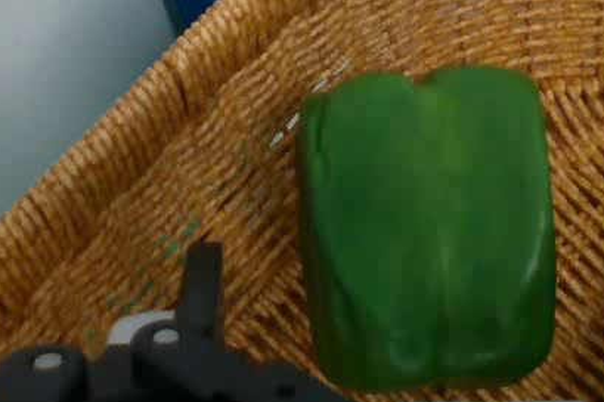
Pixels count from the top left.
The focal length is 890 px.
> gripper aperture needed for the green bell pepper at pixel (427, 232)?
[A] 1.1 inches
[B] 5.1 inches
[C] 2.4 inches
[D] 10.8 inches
C
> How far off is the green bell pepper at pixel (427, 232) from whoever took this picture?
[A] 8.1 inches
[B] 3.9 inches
A
